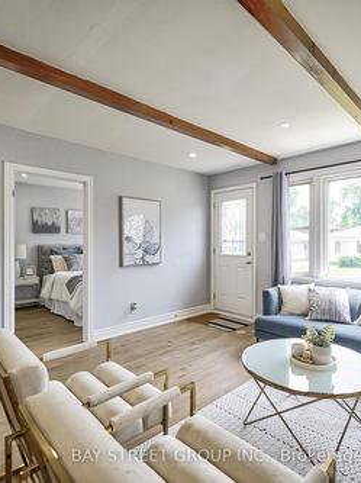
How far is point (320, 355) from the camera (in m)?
1.937
